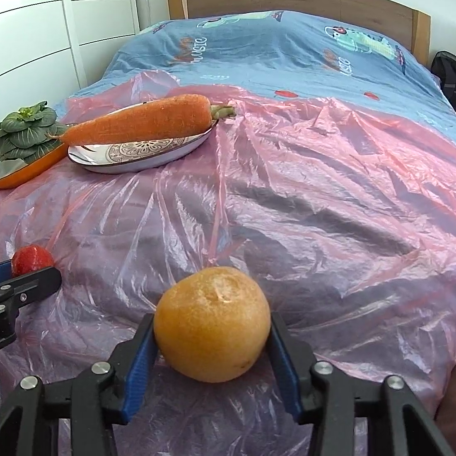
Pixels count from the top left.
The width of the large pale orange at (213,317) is five centimetres.
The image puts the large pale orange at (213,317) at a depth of nine centimetres.
